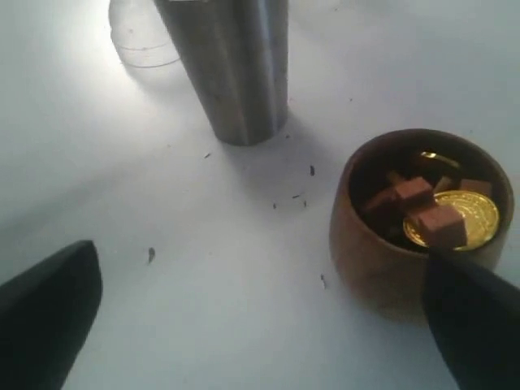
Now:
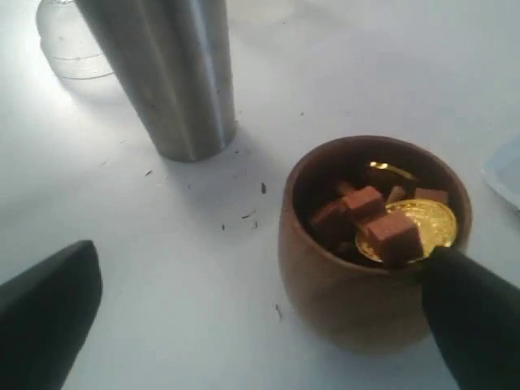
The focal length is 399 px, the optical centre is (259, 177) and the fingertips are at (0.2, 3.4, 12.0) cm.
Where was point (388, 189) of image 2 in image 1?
[436, 178]
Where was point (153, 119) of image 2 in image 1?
[214, 109]
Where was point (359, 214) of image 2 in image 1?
[410, 203]
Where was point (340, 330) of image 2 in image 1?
[387, 304]
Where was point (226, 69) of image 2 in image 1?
[284, 61]
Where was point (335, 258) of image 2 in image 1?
[387, 244]
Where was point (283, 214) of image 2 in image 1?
[338, 201]
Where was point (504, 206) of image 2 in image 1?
out of view
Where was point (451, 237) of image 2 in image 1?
[493, 230]
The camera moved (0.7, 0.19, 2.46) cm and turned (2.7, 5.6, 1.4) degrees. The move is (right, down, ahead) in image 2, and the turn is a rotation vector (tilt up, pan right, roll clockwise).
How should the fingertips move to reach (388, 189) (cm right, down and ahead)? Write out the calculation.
In image 1: (436, 178)
Lens distortion: small
Corrected for the turn = (436, 178) rotated by (-2.7, -5.6, -1.4) degrees = (391, 193)
Disparity in y = 193 - 189 = 4 px, too small to triangulate
Depth ~ 16.5 cm
Right of the camera = (x - centre x) * depth / focal length = (388 - 259) * 16.5 / 399 = 5.3 cm
Down from the camera = (y - centre y) * depth / focal length = (189 - 177) * 16.5 / 399 = 0.5 cm
Offset = (right, down, depth) - fingertips = (5.3, 0.5, 16.5) - (0.2, 3.4, 12.0) = (5.1, -2.9, 4.5) cm
Between the fingers? no
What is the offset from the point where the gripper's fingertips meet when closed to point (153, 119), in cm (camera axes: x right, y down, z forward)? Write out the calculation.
In image 1: (214, 109)
Lens distortion: small
Corrected for the turn = (214, 109) rotated by (-2.7, -5.6, -1.4) degrees = (173, 129)
Disparity in x = 173 - 153 = 20 px
Pixels from centre = 173 - 259 = -86 px
Depth = (focal length * move right - pixels from centre * move ahead) / disparity = (399 * 0.7 - (-86) * 2.46) / 20 = (279.3 - (-211.56)) / 20 = 490.86 / 20 = 24.5 cm
Right of the camera = (x - centre x) * depth / focal length = (153 - 259) * 24.5 / 399 = -6.5 cm
Down from the camera = (y - centre y) * depth / focal length = (119 - 177) * 24.5 / 399 = -3.6 cm
Offset = (right, down, depth) - fingertips = (-6.5, -3.6, 24.5) - (0.2, 3.4, 12.0) = (-6.7, -7.0, 12.5) cm
Between the fingers? no
